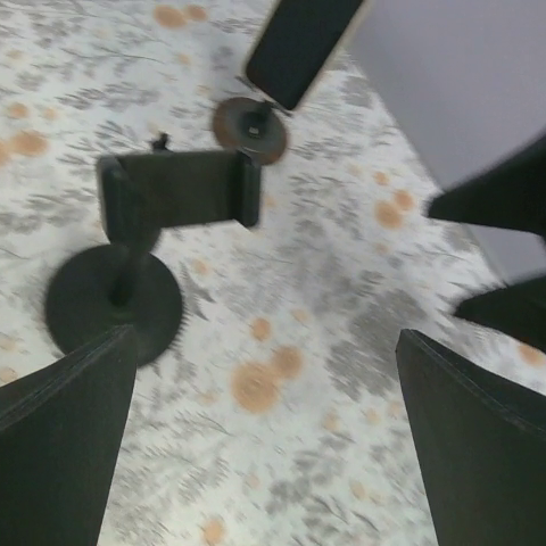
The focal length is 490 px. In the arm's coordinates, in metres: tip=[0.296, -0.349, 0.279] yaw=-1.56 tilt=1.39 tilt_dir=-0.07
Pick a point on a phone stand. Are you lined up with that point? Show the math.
Phone stand: at (168, 188)
Where the gripper would land if it went straight down: (123, 458)
Error right in the picture ≈ -0.028 m (measured in the arm's xy plane; from this camera angle, the point appears right of the landing spot)
Error up in the picture ≈ 0.088 m
Picture right, in the arm's axes = (cos(yaw), sin(yaw)) = (cos(-1.56), sin(-1.56)) = (0.011, -1.000)
Picture up, in the arm's axes = (-sin(yaw), cos(yaw)) = (1.000, 0.011)
Move = error right · picture right + error up · picture up = -0.028 · (0.011, -1.000) + 0.088 · (1.000, 0.011) = (0.088, 0.029) m
Target = tip + move = (0.296, -0.349) + (0.088, 0.029) = (0.384, -0.320) m
Length of the move = √(0.088² + 0.029²) = 0.093 m
Lined up (within 0.02 m)? 0.093 ≥ 0.02, so no
